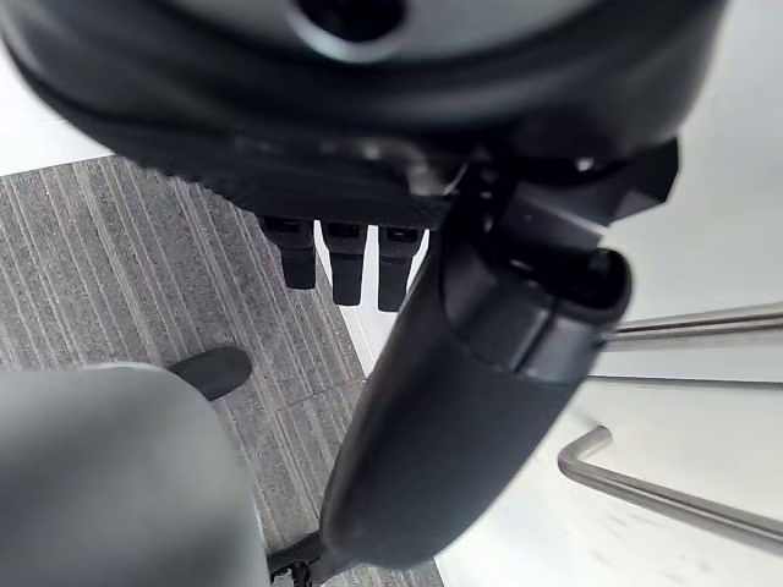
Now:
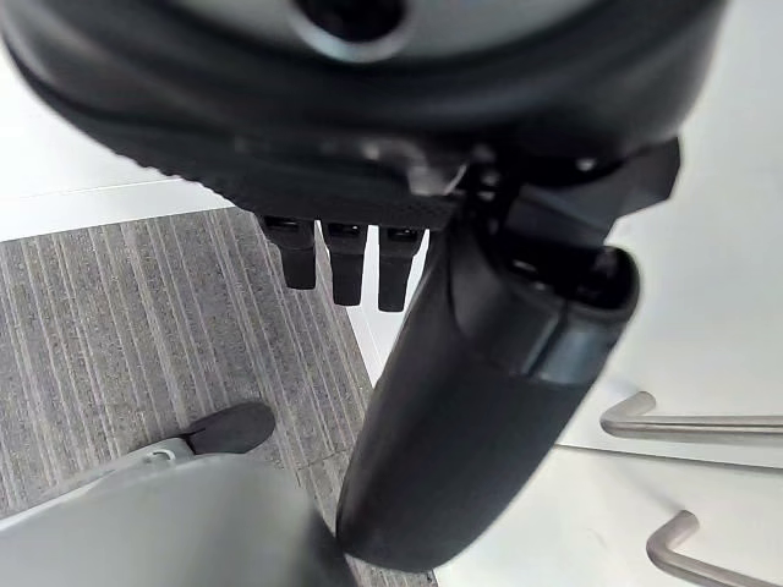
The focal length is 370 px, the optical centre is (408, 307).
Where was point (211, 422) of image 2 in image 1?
[185, 366]
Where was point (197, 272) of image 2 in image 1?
[158, 215]
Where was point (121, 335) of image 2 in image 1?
[86, 282]
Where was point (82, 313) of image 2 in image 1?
[43, 260]
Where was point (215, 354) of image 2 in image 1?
[185, 299]
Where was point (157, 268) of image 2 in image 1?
[115, 211]
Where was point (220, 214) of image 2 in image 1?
hidden
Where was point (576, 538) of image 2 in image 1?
hidden
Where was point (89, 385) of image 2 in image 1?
[60, 332]
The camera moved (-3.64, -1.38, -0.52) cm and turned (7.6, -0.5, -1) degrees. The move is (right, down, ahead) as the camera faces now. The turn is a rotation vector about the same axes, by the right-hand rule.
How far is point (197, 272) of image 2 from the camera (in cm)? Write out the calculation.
Match in image 1: (158, 215)
Lens distortion: small
Without the rotation = (158, 215) rotated by (-7.6, 0.5, 1) degrees = (170, 262)
Shift in x = 170 - 197 = -27 px
Pixels from centre = 170 - 408 = -238 px
Depth = (focal length * move right - pixels from centre * move ahead) / shift = (370 * (-3.64) - (-238) * (-0.52)) / (-27) = (-1346.8 - 123.76) / (-27) = -1470.56 / (-27) = 54.5 cm
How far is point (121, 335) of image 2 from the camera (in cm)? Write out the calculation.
Match in image 1: (86, 282)
Lens distortion: small
Without the rotation = (86, 282) rotated by (-7.6, 0.5, 1) degrees = (92, 326)
Shift in x = 92 - 121 = -29 px
Pixels from centre = 92 - 408 = -316 px
Depth = (focal length * move right - pixels from centre * move ahead) / shift = (370 * (-3.64) - (-316) * (-0.52)) / (-29) = (-1346.8 - 164.32) / (-29) = -1511.12 / (-29) = 52.1 cm
